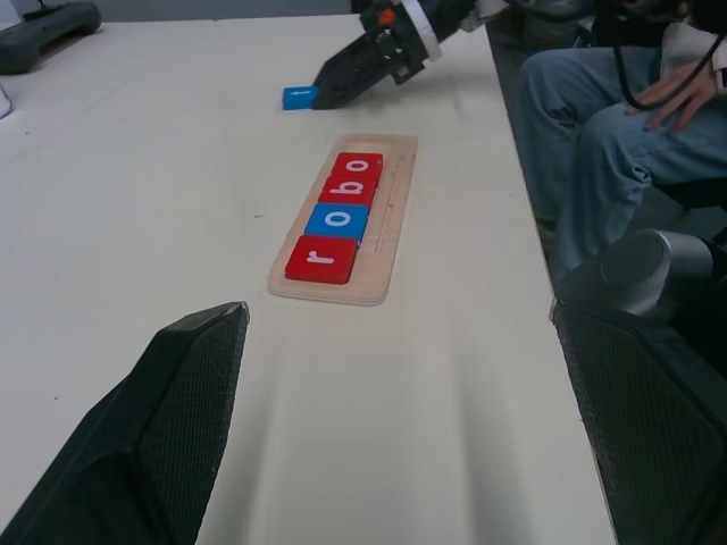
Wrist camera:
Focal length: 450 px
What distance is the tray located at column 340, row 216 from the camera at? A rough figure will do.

27 cm

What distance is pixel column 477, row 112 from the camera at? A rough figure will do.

37 cm

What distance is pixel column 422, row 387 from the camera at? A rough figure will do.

19 cm

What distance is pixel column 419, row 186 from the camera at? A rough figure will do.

29 cm

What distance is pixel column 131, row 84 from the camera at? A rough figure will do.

46 cm

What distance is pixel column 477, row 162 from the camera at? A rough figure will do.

32 cm

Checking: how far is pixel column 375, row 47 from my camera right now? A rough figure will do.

36 cm

